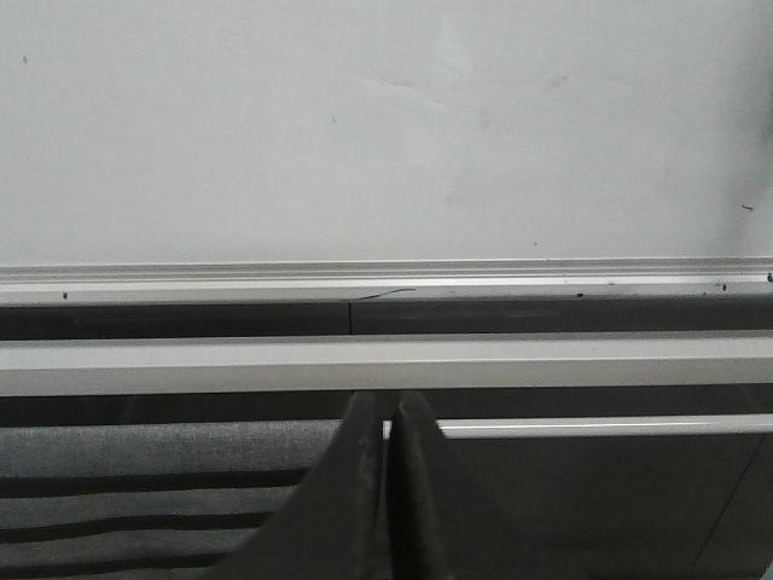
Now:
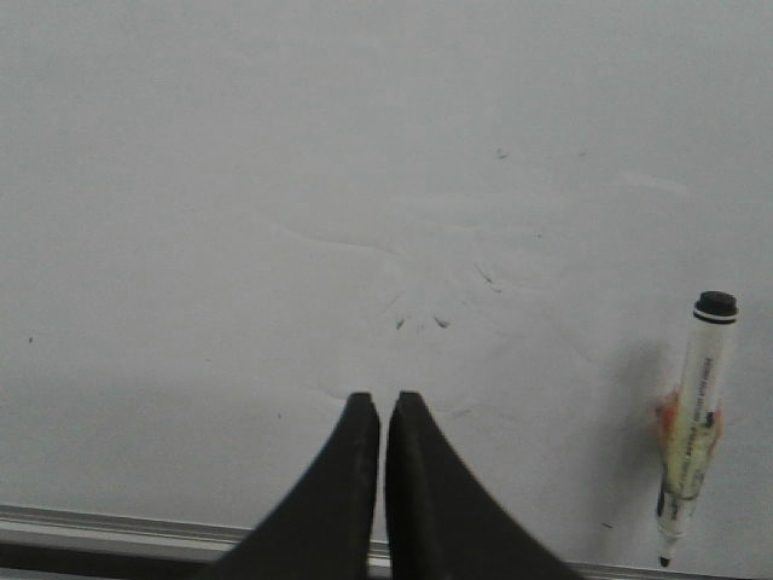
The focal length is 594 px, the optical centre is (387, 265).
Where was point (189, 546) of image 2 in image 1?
[264, 288]
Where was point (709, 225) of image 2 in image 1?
out of view
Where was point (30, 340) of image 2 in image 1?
[24, 62]
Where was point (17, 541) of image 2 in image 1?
[88, 304]
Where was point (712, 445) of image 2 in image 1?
out of view
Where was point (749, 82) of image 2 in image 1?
out of view
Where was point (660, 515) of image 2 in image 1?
out of view
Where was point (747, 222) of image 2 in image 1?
out of view
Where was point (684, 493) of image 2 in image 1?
out of view
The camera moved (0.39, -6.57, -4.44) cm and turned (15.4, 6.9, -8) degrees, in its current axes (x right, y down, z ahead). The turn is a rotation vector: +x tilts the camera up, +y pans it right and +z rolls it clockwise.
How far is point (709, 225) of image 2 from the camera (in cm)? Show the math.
Same point in image 1: out of view, so can't triangulate
Estimated depth ≈ 24.4 cm
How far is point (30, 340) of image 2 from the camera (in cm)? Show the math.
Same point in image 1: (24, 62)
Lens distortion: small
With the camera's turn undone = (24, 62) rotated by (-15.4, -6.9, 8) degrees = (-31, 166)
Shift in y = 166 - 340 = -174 px
Pixels from centre = 166 - 265 = -99 px
Depth = (focal length × move down - pixels from centre × move ahead) / shift = (594 × (-6.57) - (-99) × (-4.44)) / (-174) = (-3902.58 - 439.56) / (-174) = -4342.14 / (-174) = 25.0 cm
